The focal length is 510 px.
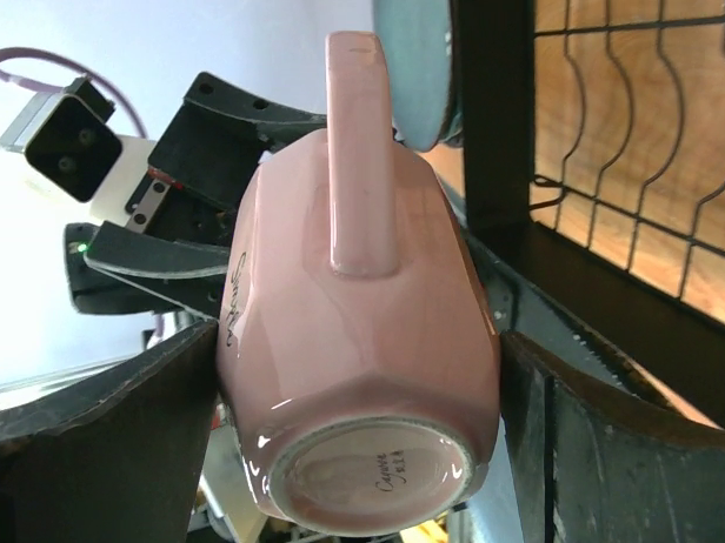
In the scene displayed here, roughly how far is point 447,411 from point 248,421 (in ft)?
0.14

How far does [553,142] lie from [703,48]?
0.11 metres

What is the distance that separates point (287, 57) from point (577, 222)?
507 millimetres

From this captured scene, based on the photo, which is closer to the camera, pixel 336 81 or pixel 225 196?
pixel 336 81

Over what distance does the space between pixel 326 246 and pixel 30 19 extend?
682 mm

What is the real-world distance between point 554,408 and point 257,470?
0.06 m

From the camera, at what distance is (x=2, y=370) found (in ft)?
2.76

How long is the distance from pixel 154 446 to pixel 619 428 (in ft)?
0.28

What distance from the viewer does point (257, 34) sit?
0.67 m

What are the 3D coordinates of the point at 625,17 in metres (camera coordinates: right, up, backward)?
(0.140, 0.136, -0.262)

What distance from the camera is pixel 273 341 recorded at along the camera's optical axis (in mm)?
111

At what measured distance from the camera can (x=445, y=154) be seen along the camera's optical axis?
1.875 feet

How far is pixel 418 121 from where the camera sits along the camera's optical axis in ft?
1.57

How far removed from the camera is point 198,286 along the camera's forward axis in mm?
255

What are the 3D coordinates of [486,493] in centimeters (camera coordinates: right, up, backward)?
(17.2, -30.6, -68.7)

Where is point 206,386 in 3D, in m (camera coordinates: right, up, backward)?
(-0.041, -0.030, -0.133)

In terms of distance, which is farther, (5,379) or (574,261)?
(5,379)

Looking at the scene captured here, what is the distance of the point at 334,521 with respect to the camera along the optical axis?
0.406ft

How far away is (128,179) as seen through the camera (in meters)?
0.28

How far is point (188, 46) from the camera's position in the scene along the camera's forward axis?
2.149 ft

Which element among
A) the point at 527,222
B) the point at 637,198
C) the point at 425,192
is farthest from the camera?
the point at 527,222

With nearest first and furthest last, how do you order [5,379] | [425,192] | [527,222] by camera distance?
[425,192] < [527,222] < [5,379]

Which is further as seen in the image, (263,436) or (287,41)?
(287,41)
